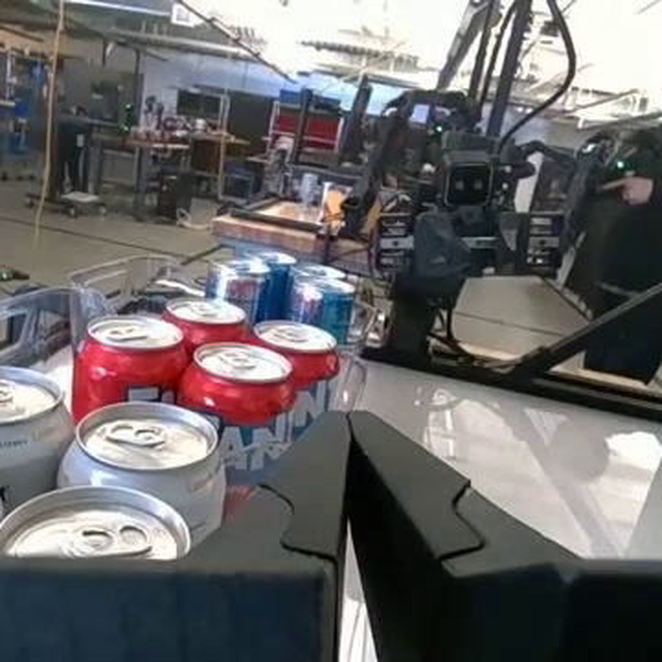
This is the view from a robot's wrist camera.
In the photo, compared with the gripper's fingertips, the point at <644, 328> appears higher.
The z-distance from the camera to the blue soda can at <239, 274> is 506 mm.
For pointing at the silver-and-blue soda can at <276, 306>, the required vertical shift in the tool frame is down.
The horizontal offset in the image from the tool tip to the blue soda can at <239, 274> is 61 mm left.
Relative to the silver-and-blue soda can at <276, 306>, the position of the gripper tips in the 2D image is lower.
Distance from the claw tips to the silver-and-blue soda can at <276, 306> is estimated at 414 mm.
